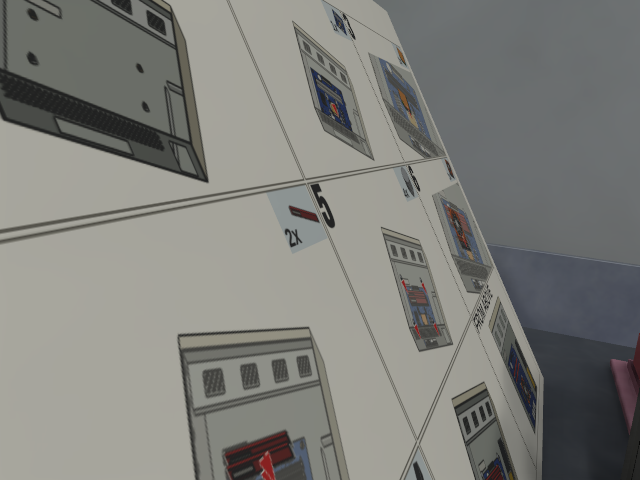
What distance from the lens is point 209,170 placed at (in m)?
0.131

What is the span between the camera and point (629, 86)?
1033 mm

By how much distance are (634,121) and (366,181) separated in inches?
39.26

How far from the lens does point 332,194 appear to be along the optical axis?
192mm

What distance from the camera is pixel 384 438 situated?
158 mm

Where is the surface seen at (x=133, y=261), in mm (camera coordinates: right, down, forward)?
(-32, 4, 99)

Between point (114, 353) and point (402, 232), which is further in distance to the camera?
point (402, 232)

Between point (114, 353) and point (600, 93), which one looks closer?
point (114, 353)

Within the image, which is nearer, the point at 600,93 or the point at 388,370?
the point at 388,370

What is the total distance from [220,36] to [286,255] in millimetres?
66

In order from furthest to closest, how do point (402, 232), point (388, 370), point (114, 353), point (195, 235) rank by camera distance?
point (402, 232), point (388, 370), point (195, 235), point (114, 353)

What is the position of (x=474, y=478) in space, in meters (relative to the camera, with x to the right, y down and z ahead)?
(0.057, 0.088, 0.211)

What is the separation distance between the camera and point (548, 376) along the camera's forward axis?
449mm

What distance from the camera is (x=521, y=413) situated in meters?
0.320

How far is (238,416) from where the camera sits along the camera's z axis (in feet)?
0.353

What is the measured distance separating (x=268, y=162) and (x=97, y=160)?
6.4cm

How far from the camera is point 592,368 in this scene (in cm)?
47.2

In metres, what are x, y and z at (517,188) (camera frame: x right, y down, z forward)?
(0.390, -0.102, 1.131)

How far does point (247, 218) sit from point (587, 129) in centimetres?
108.4

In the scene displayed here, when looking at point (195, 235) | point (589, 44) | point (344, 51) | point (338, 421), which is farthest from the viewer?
point (589, 44)

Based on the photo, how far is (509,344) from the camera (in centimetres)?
36.4

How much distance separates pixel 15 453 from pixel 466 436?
0.185 m
